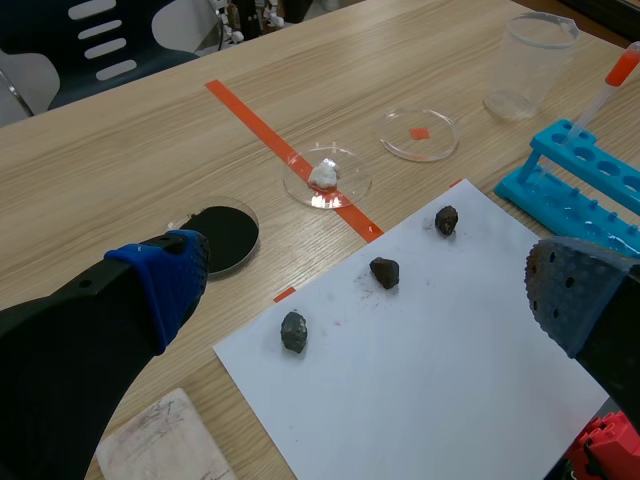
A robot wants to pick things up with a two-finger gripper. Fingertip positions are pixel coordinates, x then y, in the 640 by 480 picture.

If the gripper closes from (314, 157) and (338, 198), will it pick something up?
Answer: Yes

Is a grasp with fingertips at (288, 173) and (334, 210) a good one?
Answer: No

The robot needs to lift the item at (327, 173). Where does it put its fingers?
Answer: [[307, 168], [347, 186]]

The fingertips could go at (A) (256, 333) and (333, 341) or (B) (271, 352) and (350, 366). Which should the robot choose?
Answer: A

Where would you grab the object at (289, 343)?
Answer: [[269, 330], [321, 339]]

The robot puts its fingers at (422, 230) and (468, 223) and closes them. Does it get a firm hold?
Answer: Yes

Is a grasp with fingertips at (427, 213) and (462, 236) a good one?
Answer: Yes

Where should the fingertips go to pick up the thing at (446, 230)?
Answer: [[426, 228], [462, 221]]

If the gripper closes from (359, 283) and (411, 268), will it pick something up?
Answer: Yes

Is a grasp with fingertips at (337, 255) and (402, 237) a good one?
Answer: No

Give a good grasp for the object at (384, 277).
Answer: [[368, 287], [402, 261]]

